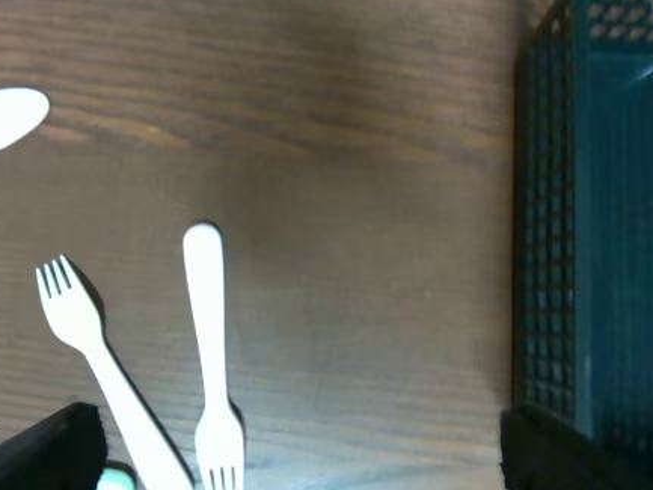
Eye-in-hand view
Say whether the black basket seen at (644, 288) is less than 40 cm from the pincer tips. Return a boolean. -> true
Say whether the spoon seen at (8, 112) is less than 70 cm from the pincer tips. Return a boolean. -> true
